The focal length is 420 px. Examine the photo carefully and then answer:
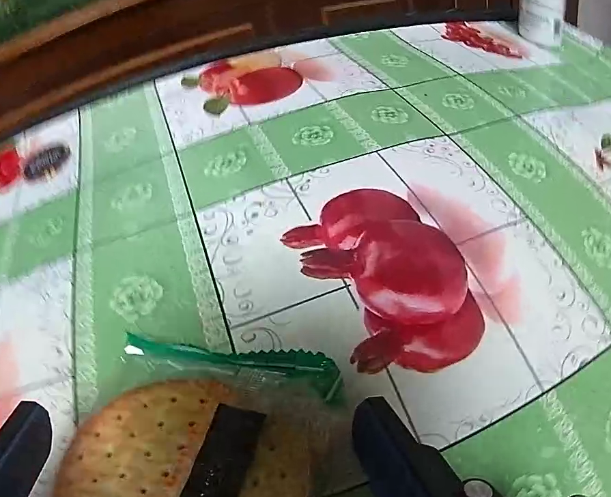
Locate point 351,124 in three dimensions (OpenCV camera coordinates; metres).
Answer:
(0.027, -0.067, 0.224)

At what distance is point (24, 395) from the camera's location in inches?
4.94

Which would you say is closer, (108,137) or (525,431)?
(525,431)

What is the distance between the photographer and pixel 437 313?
0.14m

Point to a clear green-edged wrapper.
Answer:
[183, 490]

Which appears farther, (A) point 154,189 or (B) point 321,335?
(A) point 154,189

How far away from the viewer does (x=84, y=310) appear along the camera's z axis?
0.498 ft

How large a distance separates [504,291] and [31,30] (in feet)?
3.22

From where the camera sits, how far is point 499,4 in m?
0.96

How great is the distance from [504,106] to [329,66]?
0.12 m

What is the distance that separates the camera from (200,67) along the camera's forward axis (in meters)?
0.29

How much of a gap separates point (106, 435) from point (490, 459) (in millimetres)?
112

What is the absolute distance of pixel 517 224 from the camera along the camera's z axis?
6.62 inches

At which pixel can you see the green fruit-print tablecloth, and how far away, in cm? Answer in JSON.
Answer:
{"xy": [426, 128], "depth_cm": 21.8}

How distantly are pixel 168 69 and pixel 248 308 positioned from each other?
0.24 meters

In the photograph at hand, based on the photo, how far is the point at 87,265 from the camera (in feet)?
0.55

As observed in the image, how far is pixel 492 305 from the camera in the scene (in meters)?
0.14

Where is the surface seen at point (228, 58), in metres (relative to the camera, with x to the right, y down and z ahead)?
(-0.052, -0.147, 0.298)

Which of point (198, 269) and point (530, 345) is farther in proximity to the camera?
point (198, 269)
